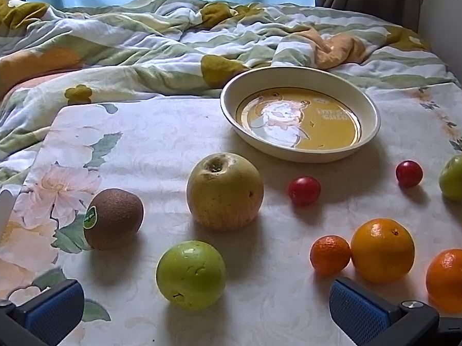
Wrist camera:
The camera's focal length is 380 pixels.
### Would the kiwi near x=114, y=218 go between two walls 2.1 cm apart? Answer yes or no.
No

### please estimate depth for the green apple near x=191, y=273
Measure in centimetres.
26.7 cm

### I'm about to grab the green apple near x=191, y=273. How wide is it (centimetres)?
5.1 cm

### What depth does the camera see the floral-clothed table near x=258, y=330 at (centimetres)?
28.0 cm

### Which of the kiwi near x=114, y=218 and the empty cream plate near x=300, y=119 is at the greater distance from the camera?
The empty cream plate

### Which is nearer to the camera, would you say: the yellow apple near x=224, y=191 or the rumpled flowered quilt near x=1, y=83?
The yellow apple

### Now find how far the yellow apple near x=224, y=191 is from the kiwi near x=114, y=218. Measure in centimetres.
9.6 cm

